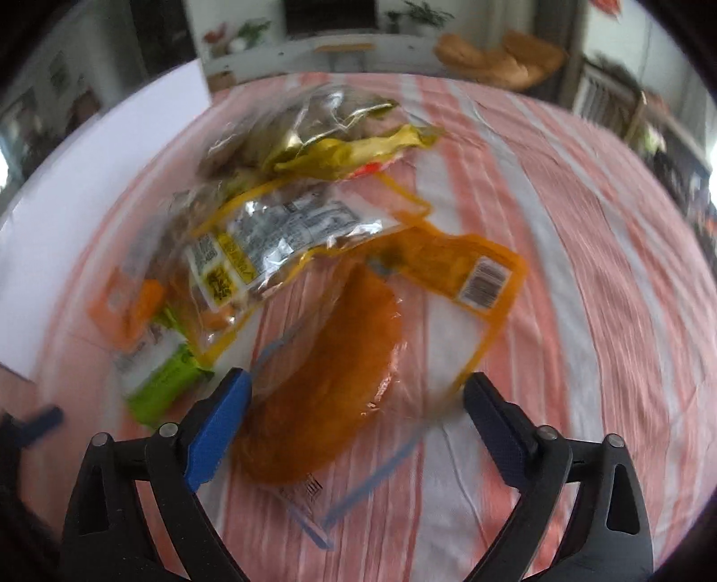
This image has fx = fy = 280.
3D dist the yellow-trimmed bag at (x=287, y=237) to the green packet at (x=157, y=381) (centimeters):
9.8
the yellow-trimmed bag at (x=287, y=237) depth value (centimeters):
13.6
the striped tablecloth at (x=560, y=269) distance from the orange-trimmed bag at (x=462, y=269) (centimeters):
7.2
